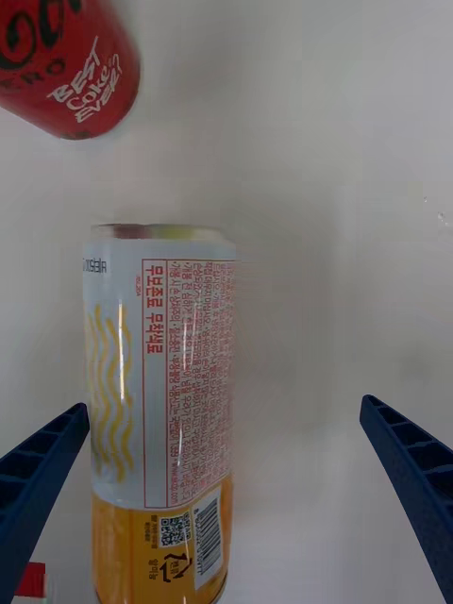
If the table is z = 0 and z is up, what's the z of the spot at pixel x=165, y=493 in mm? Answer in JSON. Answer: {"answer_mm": 52}
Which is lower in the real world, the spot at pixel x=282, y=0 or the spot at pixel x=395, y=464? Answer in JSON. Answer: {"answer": "spot at pixel x=282, y=0"}
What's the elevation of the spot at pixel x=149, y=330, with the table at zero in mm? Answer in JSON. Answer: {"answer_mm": 53}
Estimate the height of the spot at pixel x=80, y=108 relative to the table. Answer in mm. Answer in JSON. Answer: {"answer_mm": 29}
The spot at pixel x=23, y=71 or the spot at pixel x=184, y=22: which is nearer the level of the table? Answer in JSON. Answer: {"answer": "spot at pixel x=184, y=22"}
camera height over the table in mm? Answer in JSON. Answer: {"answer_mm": 157}
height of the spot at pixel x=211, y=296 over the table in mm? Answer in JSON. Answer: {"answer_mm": 44}
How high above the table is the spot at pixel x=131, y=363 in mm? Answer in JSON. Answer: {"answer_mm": 53}
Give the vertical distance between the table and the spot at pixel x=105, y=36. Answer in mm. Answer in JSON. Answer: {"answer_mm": 41}
